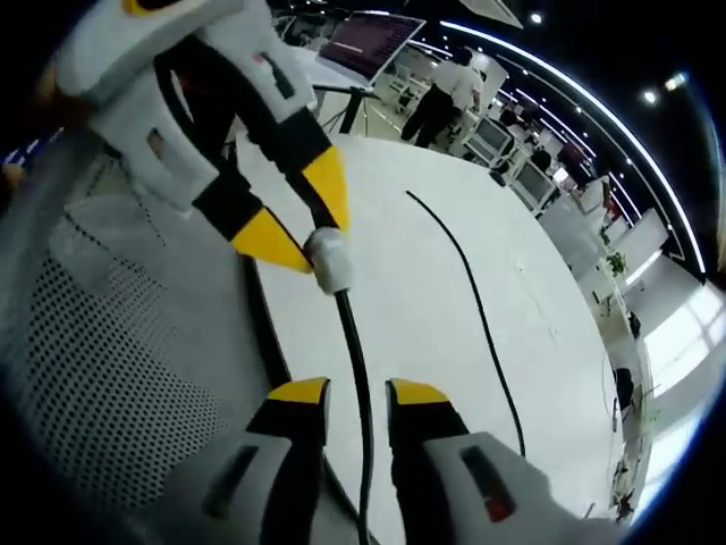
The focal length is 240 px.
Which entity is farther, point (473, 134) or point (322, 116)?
point (473, 134)

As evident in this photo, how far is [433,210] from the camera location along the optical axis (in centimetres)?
49.2

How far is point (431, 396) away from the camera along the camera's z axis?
0.084 metres

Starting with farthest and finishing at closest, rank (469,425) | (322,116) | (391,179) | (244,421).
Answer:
(322,116) > (391,179) > (469,425) > (244,421)

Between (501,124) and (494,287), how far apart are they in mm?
2566

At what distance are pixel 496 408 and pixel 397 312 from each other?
0.214 meters

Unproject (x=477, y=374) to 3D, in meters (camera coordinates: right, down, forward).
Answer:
(0.164, 0.142, 0.296)

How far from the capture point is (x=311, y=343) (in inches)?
9.53

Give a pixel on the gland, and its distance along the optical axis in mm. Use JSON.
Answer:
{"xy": [330, 261], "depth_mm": 105}

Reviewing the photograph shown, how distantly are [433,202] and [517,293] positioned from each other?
28.3 cm

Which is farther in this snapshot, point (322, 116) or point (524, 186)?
point (524, 186)

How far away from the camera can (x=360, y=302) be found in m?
0.294

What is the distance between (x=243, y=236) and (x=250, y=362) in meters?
0.170

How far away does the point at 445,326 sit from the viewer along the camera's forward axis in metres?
0.324

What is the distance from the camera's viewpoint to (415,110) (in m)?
2.560

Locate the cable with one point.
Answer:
[354,342]

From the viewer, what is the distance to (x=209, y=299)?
0.222 m

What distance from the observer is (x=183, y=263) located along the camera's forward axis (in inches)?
8.91

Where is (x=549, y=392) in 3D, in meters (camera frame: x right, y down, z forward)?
(0.378, 0.236, 0.332)
